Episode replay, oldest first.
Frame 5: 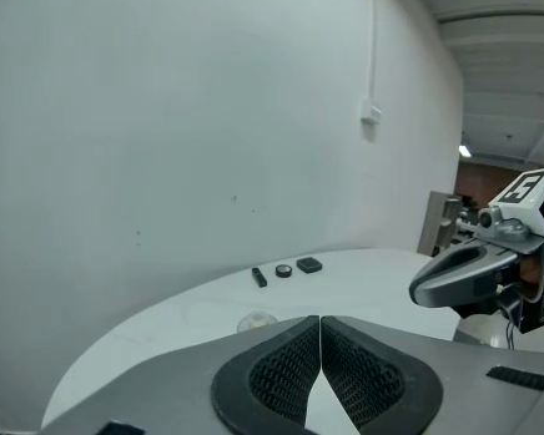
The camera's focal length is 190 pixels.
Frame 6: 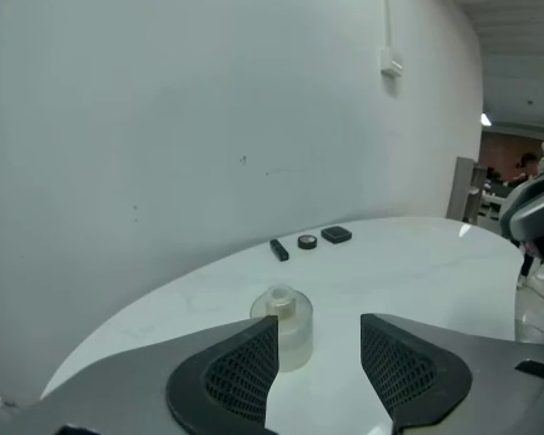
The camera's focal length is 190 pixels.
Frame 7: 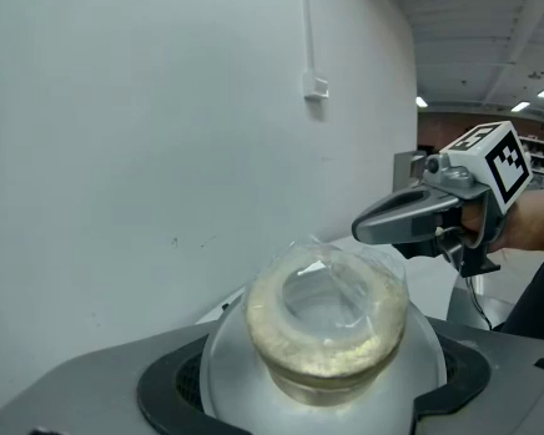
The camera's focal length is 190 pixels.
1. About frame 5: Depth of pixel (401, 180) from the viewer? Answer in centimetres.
Looks like 90.9 centimetres.
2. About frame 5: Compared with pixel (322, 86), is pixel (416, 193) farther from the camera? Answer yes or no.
Yes
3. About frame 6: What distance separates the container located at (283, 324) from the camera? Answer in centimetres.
Roughly 16.5 centimetres from the viewpoint.
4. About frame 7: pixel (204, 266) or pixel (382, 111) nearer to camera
Closer: pixel (204, 266)
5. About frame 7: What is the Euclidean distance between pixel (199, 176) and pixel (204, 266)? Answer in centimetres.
Just about 22.0 centimetres.
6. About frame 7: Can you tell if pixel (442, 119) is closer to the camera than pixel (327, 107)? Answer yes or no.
No
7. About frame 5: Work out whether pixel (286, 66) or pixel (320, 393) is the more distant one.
pixel (286, 66)
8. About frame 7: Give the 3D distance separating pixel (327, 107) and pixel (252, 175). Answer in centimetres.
They're about 43.5 centimetres apart.
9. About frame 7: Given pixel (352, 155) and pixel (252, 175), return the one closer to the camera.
Pixel (252, 175), by the look of it.
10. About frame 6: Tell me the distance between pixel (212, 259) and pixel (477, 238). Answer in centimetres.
roughly 80.9 centimetres
